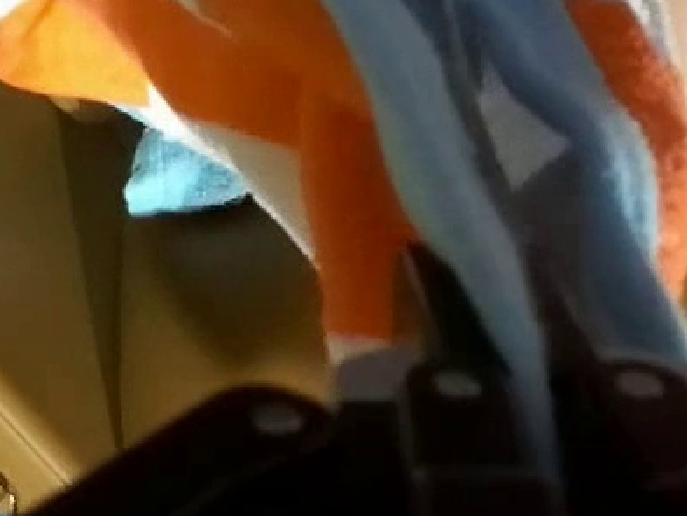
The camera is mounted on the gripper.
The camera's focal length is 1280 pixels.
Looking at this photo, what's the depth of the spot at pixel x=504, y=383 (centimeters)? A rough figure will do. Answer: 14 cm from the camera.
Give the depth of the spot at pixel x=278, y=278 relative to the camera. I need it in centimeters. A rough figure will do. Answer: That's 76 cm.
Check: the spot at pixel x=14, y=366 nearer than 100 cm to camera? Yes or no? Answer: Yes
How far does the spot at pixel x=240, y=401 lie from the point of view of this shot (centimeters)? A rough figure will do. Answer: Estimated at 12 cm.
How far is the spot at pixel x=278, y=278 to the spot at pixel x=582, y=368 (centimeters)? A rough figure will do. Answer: Roughly 62 cm in a straight line.
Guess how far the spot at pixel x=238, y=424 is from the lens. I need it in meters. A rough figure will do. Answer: That's 0.12 m.
